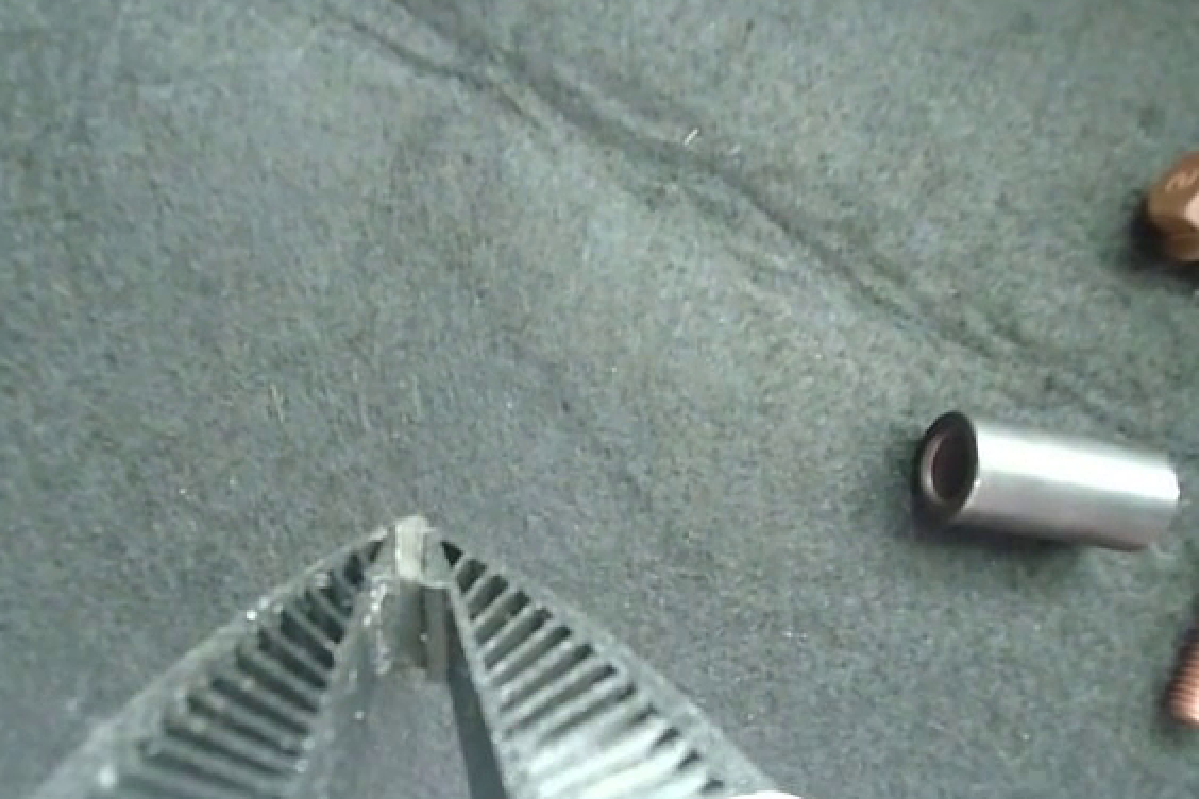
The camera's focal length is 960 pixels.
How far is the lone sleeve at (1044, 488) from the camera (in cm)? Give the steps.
Actual span ≈ 1.6 cm
Edges: (1038, 539), (1052, 433)
Span in the image = sqrt((1052 - 1038)^2 + (539 - 433)^2) = 107 px
Depth = focal length * actual span / span in the image = 960 * 1.6 / 107 = 14.4 cm
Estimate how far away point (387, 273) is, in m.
0.149
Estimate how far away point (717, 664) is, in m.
0.148
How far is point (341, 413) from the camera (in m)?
0.145
